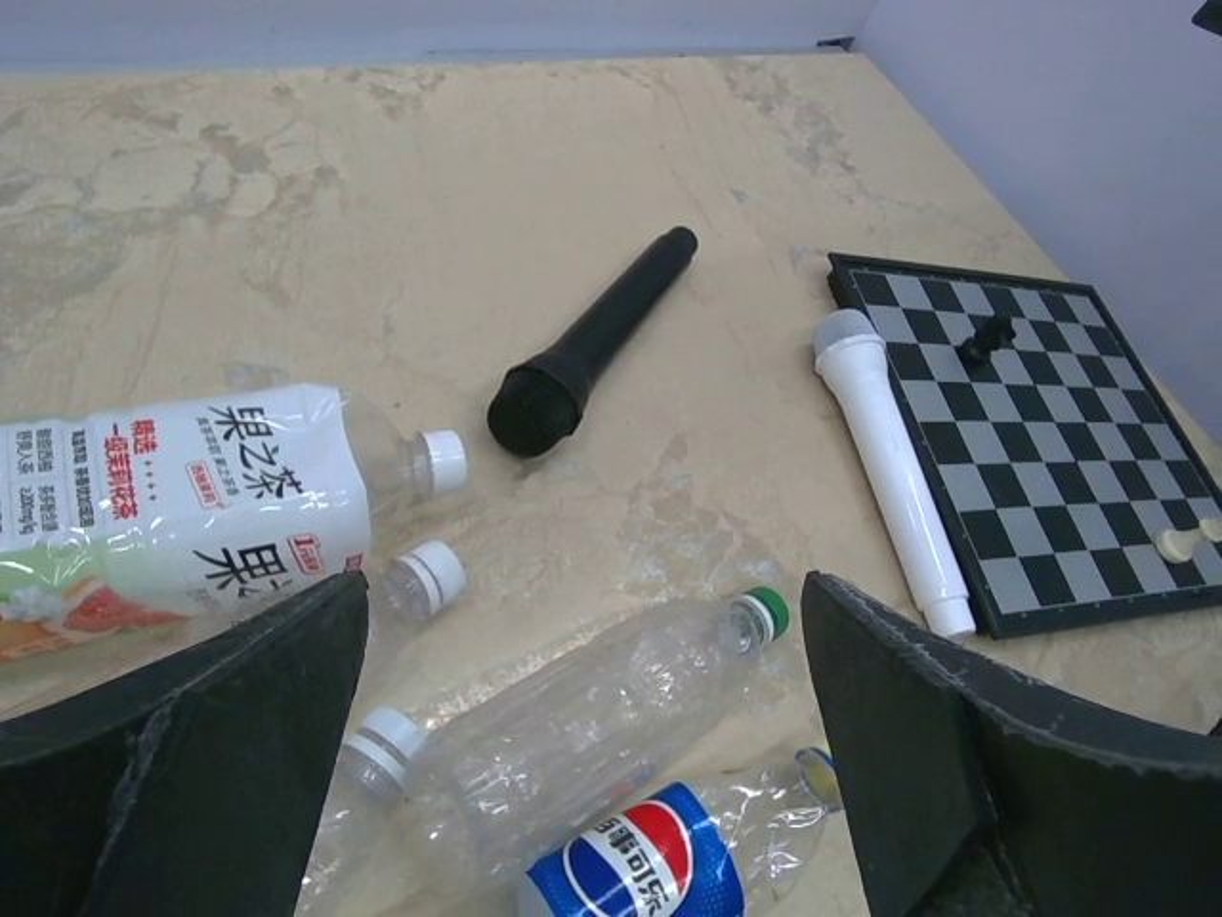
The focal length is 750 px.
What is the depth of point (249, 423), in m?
0.30
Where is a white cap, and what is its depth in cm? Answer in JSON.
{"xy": [447, 457], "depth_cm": 35.1}
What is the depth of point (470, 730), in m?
0.30
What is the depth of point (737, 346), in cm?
53.3
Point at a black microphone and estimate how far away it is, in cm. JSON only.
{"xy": [537, 409], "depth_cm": 39.6}
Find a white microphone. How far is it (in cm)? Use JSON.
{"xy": [850, 352], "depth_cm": 50.9}
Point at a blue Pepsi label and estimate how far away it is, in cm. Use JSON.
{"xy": [655, 860], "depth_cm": 29.3}
